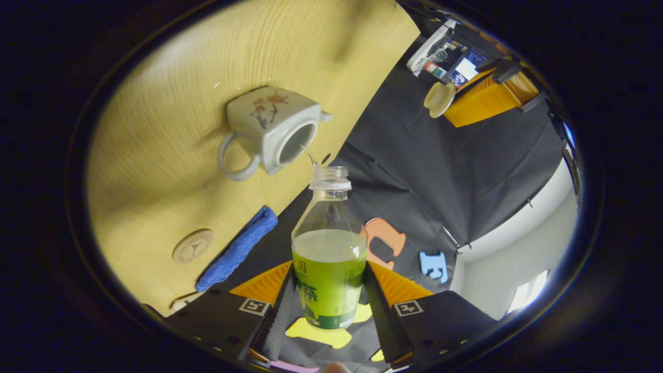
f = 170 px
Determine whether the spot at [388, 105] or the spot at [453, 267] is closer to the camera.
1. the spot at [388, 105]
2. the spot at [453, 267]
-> 1
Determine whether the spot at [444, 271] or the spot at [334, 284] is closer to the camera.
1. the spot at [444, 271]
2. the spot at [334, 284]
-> 2
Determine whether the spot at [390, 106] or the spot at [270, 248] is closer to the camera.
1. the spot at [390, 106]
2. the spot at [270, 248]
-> 2
